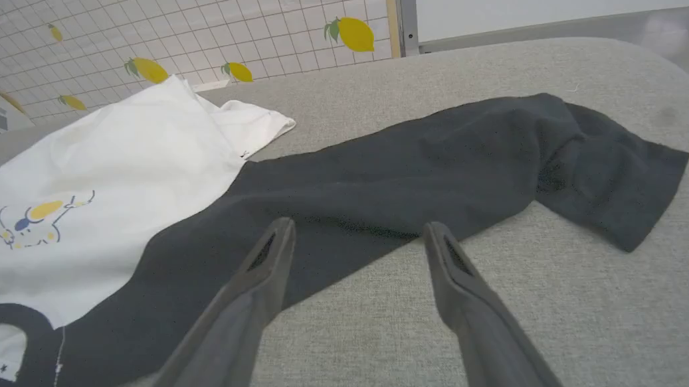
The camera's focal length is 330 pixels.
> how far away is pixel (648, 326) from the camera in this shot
150 mm
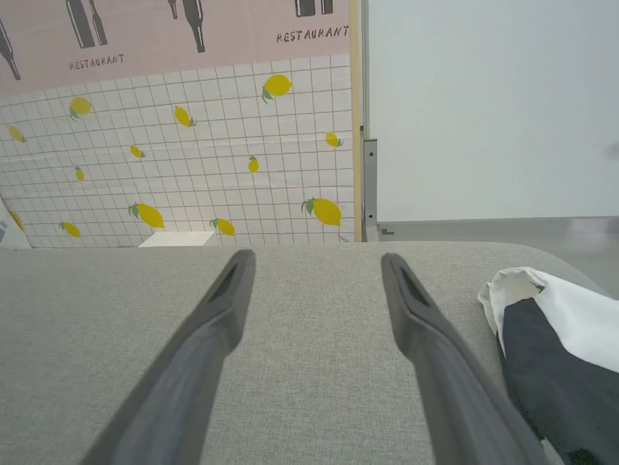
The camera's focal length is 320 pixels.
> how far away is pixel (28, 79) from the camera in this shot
819 mm
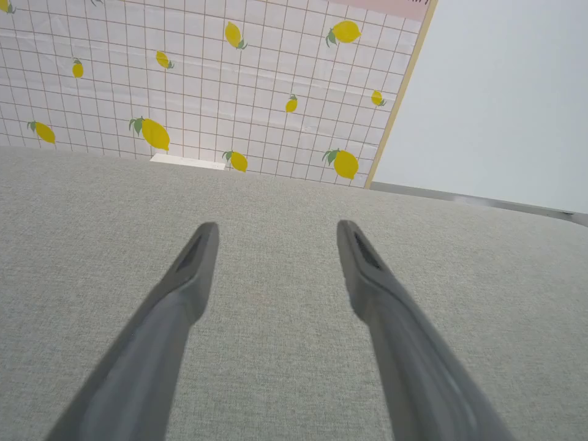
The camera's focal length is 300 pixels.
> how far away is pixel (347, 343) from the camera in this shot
215 mm
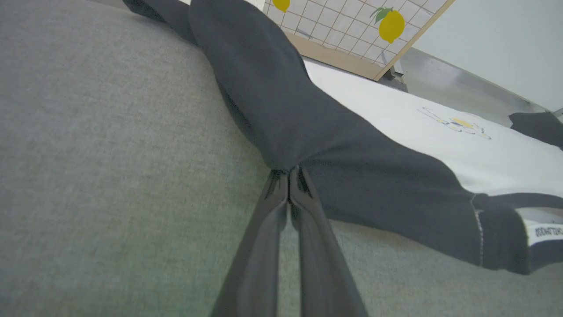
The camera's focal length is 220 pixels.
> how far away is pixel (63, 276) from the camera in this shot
87 mm
